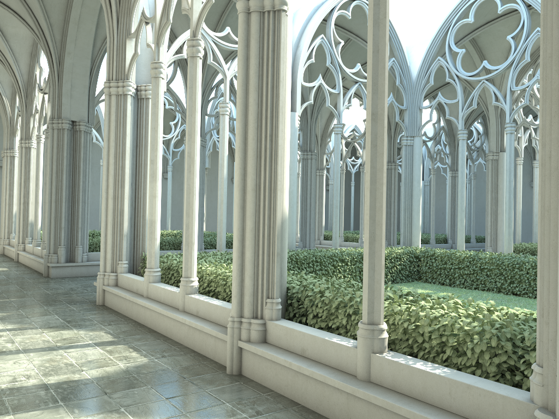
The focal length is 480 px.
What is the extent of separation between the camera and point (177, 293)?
6690mm

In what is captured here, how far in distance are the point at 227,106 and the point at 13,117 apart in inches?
499

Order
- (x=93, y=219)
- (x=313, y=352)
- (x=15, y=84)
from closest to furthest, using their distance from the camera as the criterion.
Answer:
(x=313, y=352), (x=15, y=84), (x=93, y=219)

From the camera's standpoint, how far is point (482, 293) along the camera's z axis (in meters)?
10.6

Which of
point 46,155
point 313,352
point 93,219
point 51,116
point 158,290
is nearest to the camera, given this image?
point 313,352

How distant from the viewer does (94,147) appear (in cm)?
2545

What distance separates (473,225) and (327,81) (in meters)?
11.8

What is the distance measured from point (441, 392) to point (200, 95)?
492 centimetres

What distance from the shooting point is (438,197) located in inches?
1311

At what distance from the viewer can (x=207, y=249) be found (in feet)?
51.6

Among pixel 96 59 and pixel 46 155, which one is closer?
pixel 96 59

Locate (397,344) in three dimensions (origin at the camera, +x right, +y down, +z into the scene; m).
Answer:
(1.03, 1.18, 4.23)

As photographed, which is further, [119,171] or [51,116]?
[51,116]

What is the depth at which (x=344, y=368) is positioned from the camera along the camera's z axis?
4.07 metres

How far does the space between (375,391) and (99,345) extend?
3.86 m

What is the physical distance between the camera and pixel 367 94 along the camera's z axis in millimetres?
3956

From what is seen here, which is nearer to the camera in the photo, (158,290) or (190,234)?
(190,234)

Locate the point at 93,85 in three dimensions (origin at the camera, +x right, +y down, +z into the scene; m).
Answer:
(-5.04, -3.37, 13.14)

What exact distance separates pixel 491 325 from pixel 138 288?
5780 millimetres

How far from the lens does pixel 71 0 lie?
11830 mm

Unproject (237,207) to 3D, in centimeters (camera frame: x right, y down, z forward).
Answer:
(-45, -3, 510)

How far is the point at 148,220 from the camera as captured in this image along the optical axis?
7.61 metres

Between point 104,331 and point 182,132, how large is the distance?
22.2m
